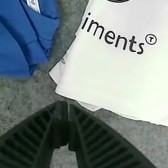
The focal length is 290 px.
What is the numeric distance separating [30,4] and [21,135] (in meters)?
0.182

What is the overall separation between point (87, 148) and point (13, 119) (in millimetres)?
202

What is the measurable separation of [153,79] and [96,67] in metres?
0.062

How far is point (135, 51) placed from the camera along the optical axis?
0.296 meters

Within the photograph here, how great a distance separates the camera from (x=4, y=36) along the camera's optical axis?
257 millimetres

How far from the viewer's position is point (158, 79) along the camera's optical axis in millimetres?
301

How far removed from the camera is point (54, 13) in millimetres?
273

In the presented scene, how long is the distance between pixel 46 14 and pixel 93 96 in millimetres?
91

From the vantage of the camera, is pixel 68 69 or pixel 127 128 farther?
pixel 127 128

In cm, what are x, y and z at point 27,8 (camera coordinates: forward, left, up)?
(26.3, 5.1, 6.9)

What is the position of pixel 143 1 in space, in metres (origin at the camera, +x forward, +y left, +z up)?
(0.301, -0.063, 0.087)

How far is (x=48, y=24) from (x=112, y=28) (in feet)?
0.214

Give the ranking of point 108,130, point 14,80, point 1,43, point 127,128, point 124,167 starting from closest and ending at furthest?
point 124,167
point 108,130
point 1,43
point 14,80
point 127,128

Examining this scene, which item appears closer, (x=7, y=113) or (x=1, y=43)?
(x=1, y=43)

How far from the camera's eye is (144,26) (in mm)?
301

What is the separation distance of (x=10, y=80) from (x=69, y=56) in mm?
63

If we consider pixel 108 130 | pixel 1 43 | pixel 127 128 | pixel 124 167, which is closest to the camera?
pixel 124 167

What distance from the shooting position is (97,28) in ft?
0.919

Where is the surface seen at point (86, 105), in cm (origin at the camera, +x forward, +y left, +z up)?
(29.6, -0.2, -2.1)

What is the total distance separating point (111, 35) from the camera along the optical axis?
0.291 m

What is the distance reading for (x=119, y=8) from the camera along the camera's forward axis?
29.0cm

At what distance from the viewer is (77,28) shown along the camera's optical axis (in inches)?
11.75

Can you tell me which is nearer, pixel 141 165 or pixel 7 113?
pixel 141 165
